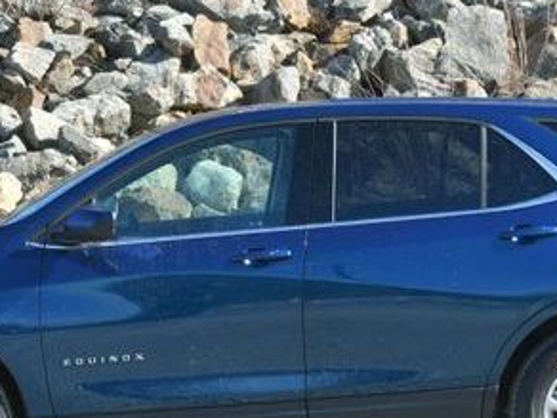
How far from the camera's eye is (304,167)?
8.61 meters

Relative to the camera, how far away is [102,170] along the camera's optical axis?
865 centimetres

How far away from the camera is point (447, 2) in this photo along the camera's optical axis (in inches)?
799

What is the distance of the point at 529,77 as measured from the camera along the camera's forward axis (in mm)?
19276

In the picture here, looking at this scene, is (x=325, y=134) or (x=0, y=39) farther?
(x=0, y=39)

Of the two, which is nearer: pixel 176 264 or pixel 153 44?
pixel 176 264

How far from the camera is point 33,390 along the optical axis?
8428 mm

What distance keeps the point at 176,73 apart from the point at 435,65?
2.36m

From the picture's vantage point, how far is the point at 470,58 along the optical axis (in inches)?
767

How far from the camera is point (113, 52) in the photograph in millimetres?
19893

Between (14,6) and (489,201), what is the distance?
12705 millimetres

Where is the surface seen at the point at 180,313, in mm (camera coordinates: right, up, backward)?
(-391, -418, -8384)

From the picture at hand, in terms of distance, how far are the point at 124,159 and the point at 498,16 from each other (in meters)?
11.6

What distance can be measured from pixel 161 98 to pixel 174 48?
111 cm

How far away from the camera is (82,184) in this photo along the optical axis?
8.61m

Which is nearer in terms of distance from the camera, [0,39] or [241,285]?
[241,285]

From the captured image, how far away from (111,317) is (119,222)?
401 millimetres

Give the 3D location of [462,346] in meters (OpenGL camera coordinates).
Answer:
(0.74, -0.55, -8.45)

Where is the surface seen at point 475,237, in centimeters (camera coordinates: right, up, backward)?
(79, -11, -847)

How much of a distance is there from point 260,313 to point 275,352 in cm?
17

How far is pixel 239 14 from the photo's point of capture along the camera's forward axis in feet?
67.0
